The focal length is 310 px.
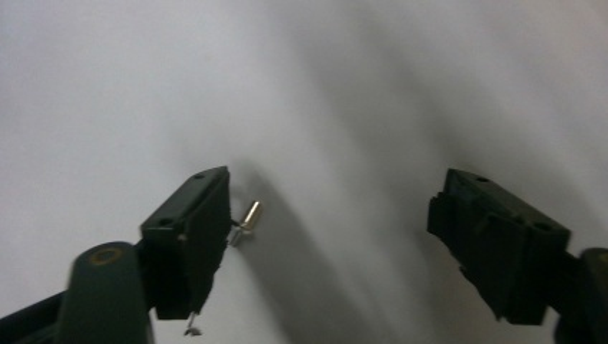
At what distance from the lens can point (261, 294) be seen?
11.0cm

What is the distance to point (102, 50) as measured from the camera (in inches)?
4.71

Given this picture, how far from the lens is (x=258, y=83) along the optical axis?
0.117m

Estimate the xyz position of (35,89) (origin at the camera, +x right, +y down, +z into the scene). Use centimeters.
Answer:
(-10.3, -3.1, 11.8)

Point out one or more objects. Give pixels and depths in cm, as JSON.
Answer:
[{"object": "small silver screw", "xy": [247, 220], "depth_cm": 11.2}]

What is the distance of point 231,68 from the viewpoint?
0.118m

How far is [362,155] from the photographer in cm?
11.4

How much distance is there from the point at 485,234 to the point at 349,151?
0.053m

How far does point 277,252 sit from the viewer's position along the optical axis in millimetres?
111

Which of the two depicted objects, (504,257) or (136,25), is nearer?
(504,257)

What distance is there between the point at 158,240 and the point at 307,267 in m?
0.061

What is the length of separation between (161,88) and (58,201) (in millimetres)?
56

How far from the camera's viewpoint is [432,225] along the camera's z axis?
10.9 centimetres

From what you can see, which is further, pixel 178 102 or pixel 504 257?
pixel 178 102

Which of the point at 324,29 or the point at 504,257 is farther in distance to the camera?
the point at 324,29

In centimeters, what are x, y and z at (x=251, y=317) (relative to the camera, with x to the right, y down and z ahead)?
(-1.8, 5.1, 10.9)

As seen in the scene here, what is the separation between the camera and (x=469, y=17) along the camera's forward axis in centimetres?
11.8
